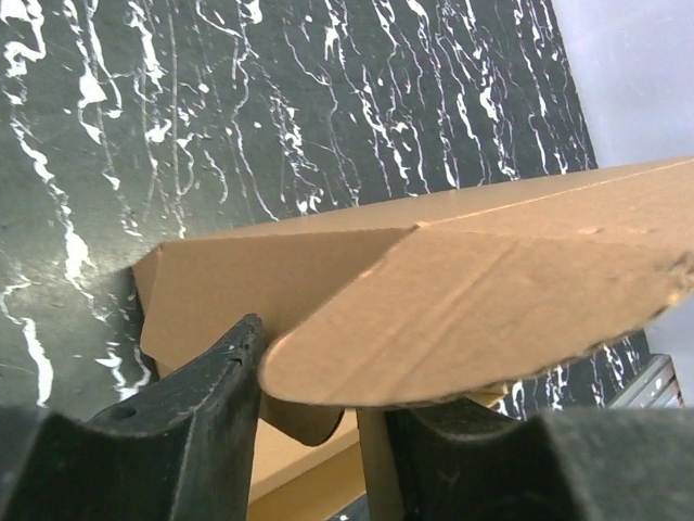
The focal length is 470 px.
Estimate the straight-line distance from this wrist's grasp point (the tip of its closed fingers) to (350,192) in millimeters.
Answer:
281

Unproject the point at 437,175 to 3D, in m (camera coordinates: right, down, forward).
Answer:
(0.093, -0.088, 0.493)

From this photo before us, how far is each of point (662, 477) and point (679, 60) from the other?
31.87 inches

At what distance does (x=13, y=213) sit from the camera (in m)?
0.257

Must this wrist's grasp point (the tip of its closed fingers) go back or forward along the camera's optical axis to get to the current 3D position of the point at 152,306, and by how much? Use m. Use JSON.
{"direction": "forward", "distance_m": 0.109}

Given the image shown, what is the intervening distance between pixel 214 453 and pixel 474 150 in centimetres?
51.7

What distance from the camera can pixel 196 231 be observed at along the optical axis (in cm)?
32.5

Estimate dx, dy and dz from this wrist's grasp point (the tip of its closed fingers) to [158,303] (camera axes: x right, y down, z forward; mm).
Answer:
(-89, 4, 100)

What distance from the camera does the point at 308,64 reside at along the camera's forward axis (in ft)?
1.346

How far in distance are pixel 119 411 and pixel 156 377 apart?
0.242 metres

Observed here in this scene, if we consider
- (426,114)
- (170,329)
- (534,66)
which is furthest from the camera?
(534,66)

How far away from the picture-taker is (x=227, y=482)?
0.278ft

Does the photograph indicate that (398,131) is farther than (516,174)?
No

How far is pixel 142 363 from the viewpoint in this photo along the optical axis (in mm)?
289

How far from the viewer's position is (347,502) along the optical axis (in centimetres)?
34.7

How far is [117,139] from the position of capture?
0.300 meters

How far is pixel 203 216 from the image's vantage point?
33.0 cm

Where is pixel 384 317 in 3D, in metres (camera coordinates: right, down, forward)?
(0.007, 0.011, 0.095)

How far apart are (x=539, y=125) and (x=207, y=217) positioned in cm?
49.1

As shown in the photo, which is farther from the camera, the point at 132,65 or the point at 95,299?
the point at 132,65

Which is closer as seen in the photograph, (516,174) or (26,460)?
(26,460)

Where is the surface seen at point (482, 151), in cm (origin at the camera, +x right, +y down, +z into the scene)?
(15.4, -12.5, 54.9)

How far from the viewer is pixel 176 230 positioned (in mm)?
316

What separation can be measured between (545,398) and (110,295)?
484 millimetres

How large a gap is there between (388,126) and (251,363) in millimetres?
388

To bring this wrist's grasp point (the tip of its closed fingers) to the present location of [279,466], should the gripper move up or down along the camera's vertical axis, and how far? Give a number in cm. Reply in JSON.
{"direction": "down", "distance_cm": 12.9}

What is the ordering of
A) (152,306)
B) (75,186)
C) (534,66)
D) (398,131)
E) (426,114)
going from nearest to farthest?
(152,306)
(75,186)
(398,131)
(426,114)
(534,66)
